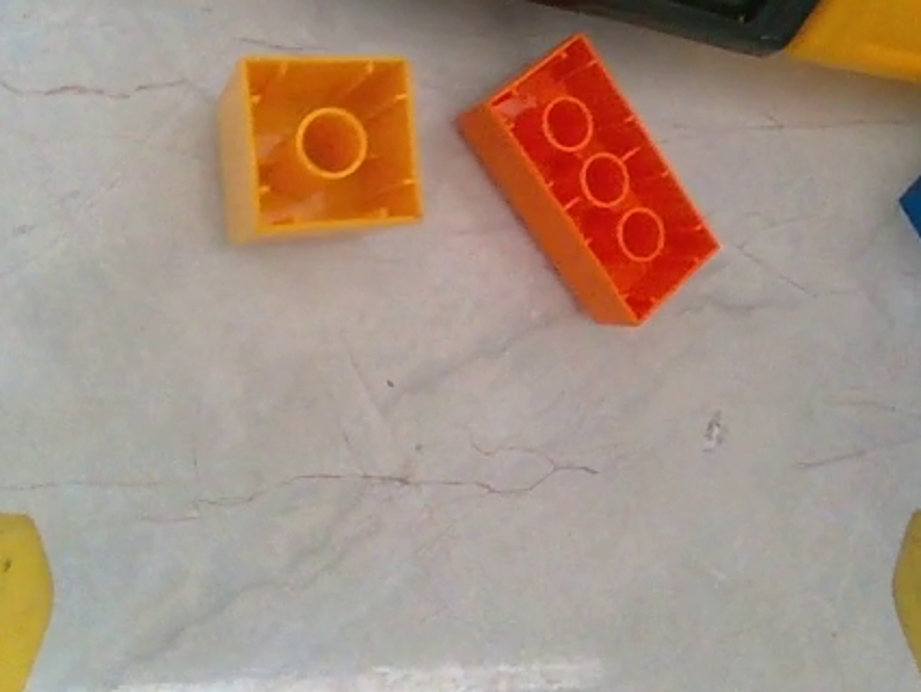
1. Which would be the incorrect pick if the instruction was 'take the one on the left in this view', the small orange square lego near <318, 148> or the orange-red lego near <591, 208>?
the orange-red lego
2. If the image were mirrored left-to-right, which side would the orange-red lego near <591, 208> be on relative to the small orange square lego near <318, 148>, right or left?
left
